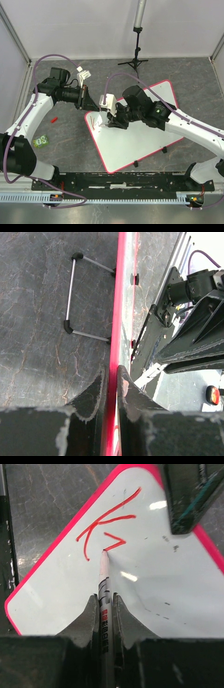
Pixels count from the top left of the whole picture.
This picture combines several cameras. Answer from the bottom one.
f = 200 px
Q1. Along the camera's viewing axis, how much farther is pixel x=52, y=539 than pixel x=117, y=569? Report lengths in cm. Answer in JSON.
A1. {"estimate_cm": 17.4}

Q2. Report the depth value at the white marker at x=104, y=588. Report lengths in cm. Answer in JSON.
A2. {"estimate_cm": 15.1}

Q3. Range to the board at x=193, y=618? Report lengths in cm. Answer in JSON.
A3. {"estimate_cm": 16.1}

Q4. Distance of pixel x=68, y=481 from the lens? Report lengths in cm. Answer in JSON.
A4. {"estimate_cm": 36.7}

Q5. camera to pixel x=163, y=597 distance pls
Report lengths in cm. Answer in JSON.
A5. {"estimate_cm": 16.9}

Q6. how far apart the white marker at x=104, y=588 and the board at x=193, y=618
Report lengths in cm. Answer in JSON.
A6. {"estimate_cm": 7.6}

